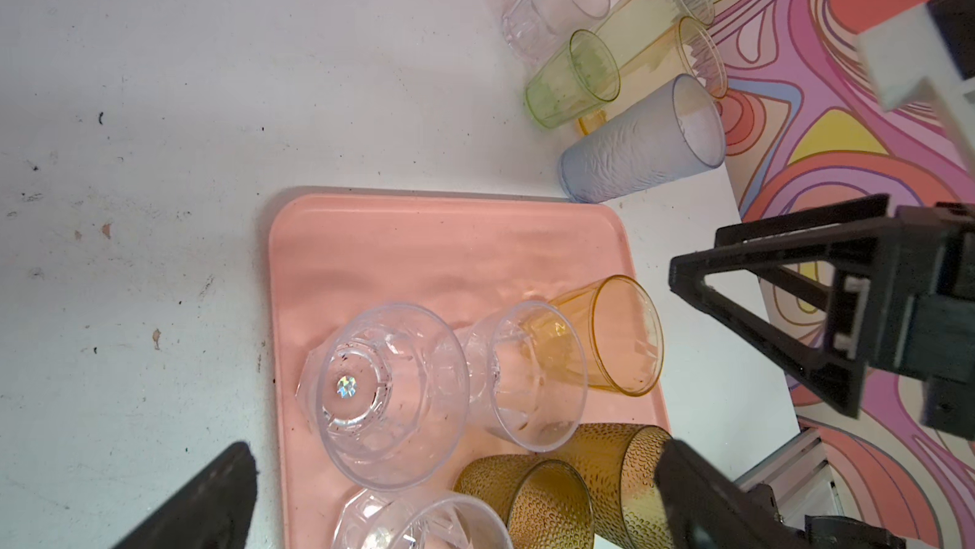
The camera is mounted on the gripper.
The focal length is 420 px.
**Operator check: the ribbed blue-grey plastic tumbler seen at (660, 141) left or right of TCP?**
Right.

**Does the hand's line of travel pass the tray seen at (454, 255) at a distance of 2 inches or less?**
No.

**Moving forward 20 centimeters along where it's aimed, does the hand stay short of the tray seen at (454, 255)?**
Yes.

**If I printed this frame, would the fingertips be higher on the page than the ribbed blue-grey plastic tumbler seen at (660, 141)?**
No.

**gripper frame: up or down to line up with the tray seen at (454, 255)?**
Down.

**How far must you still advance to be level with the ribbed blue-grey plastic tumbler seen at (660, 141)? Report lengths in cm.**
28.7 centimeters.

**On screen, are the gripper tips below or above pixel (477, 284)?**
Below.

